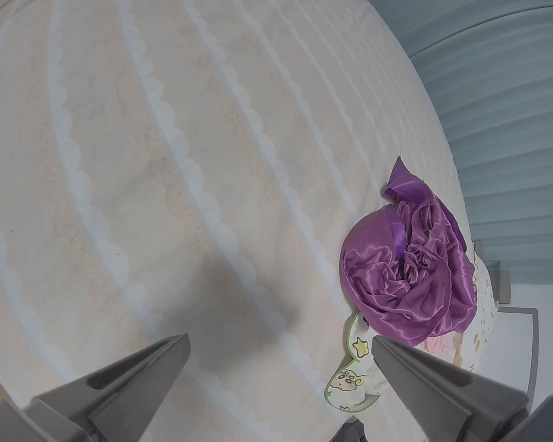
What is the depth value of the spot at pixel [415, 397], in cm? ~4.7cm
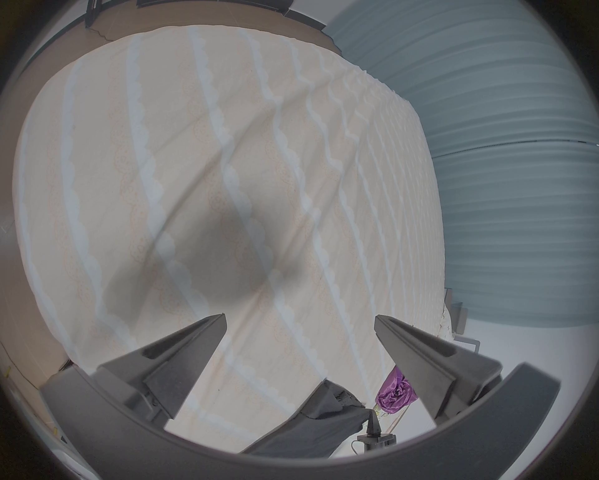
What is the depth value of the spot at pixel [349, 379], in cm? ~26.0cm
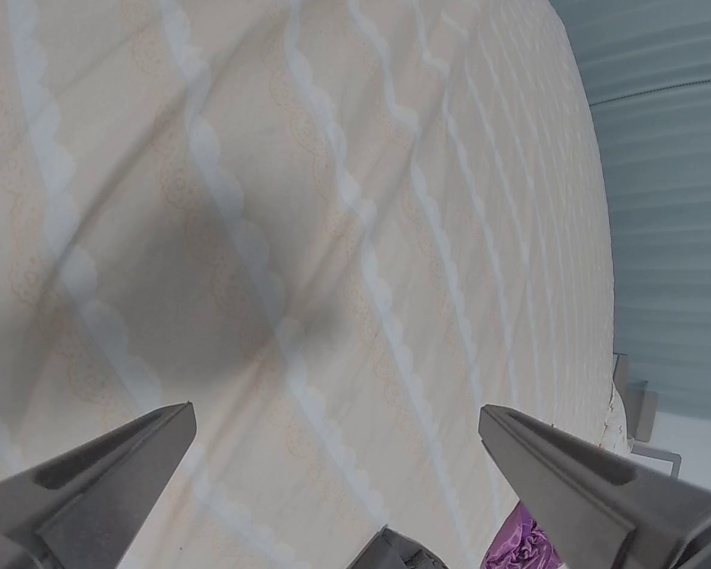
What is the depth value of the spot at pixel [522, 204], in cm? ~35.4cm
